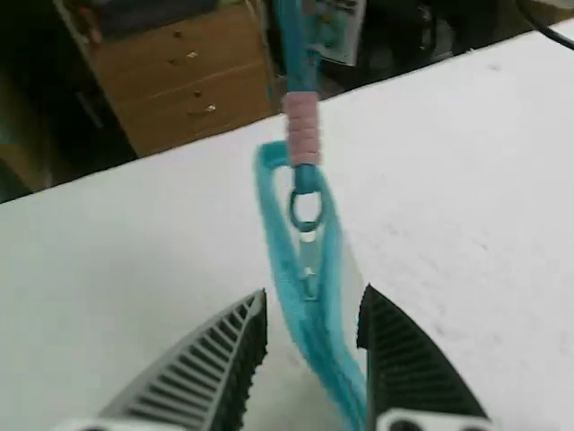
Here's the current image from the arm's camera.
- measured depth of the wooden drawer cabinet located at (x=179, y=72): 47.9 inches
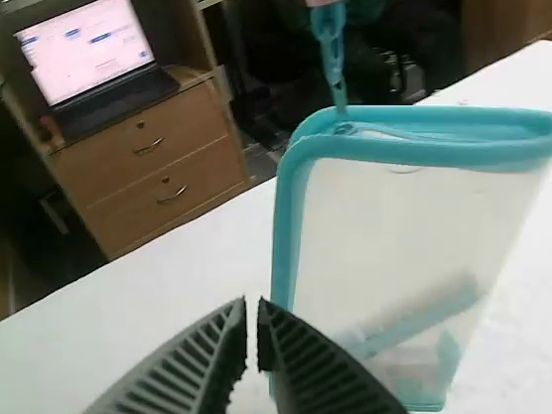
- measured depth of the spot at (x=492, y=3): 68.4 inches
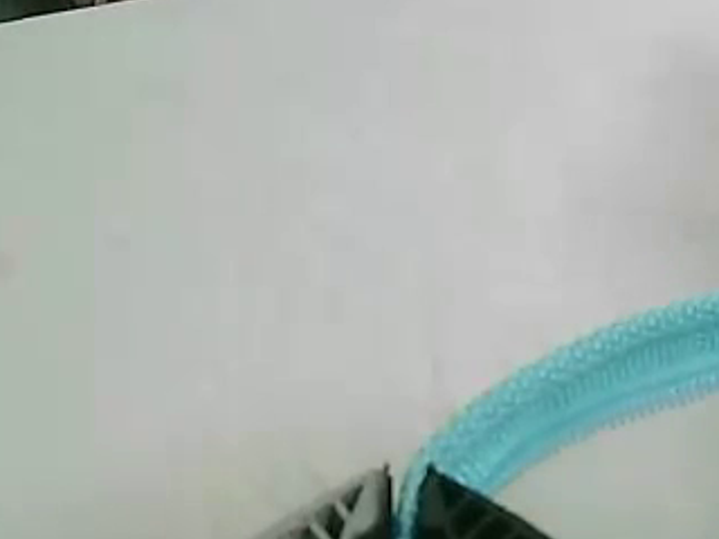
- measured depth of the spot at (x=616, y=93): 15.7 inches
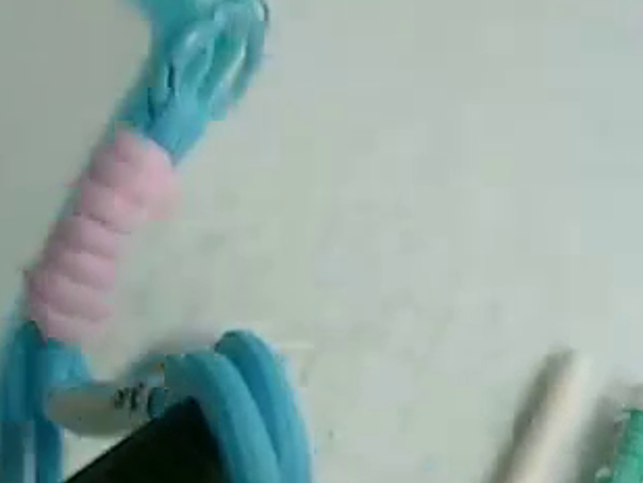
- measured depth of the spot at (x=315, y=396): 12.8 inches
